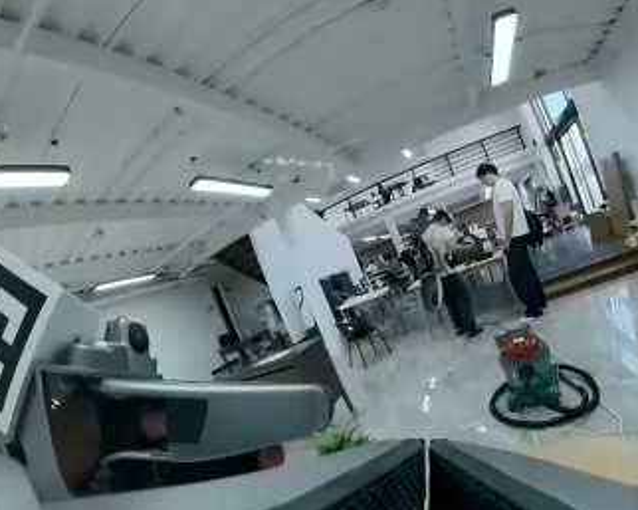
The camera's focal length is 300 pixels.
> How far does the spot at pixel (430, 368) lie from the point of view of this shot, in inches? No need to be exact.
106 inches
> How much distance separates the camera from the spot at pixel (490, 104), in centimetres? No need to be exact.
345 centimetres
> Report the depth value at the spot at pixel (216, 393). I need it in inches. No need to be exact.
5 inches
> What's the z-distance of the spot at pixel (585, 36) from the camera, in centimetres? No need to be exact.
216 centimetres
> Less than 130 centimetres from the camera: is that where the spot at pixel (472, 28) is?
no
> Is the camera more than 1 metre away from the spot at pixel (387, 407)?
yes
